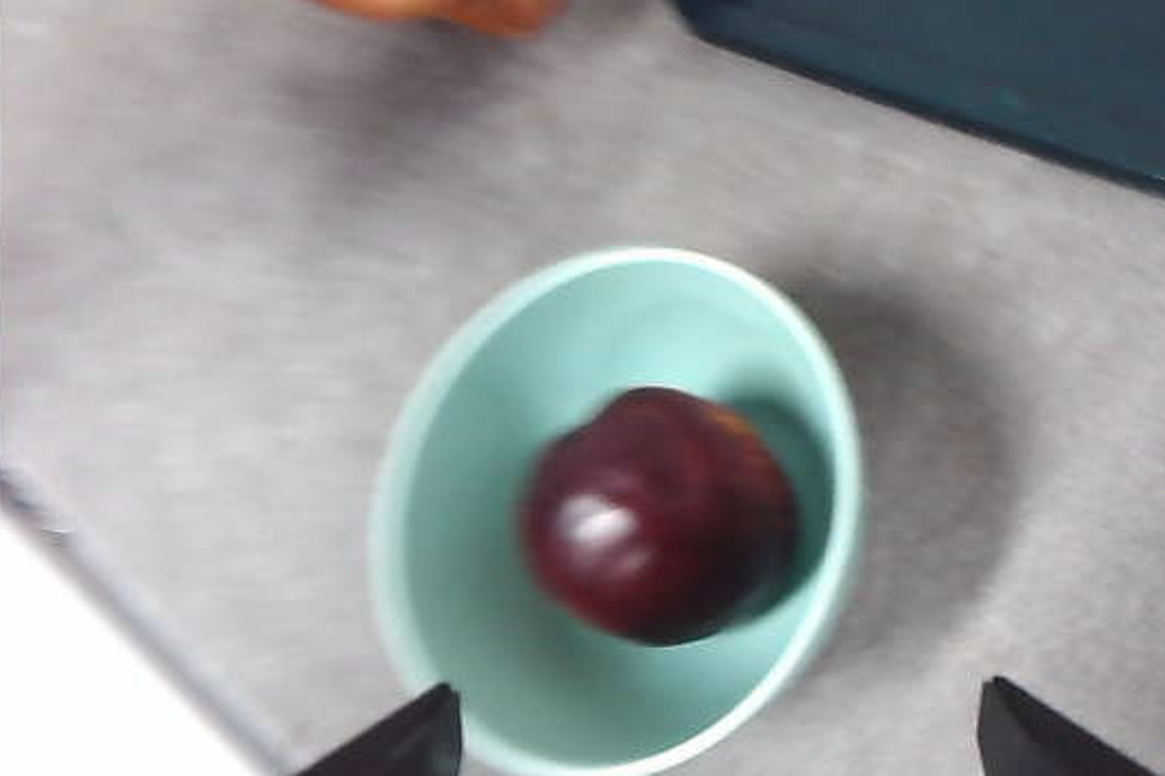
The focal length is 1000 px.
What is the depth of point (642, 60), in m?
0.318
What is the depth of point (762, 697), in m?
0.203
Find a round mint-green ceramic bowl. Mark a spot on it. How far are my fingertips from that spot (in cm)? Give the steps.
Where the fingertips would meet: at (724, 713), depth ≈ 12.3 cm
Round mint-green ceramic bowl: at (569, 703), depth ≈ 24.1 cm
Forward = object depth − fingertip depth = 24.1 − 12.3 = 11.8 cm
Right of the fingertips ≈ -3.6 cm
Down from the fingertips ≈ 2.6 cm
Distance = √(forward² + right² + down²) = √(11.8² + (-3.6)² + 2.6²) = 12.6 cm
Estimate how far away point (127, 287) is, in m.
0.396
